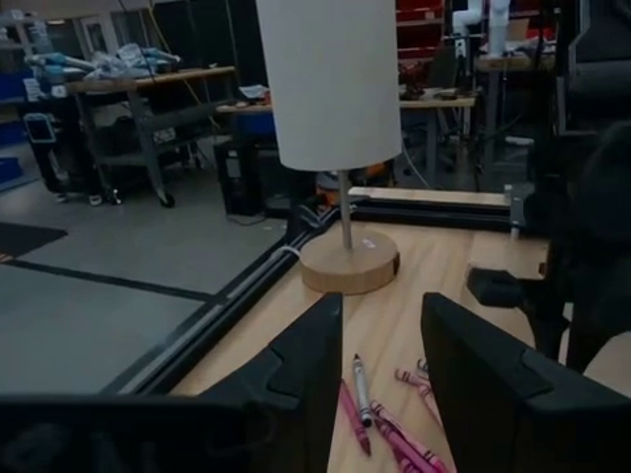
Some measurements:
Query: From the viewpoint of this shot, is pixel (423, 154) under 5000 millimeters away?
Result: yes
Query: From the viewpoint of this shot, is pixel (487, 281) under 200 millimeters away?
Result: no
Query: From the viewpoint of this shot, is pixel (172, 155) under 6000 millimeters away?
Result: yes
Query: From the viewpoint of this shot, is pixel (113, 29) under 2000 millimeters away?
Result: no
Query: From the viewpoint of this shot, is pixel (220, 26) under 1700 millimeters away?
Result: no
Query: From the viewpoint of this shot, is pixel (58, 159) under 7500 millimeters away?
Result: yes
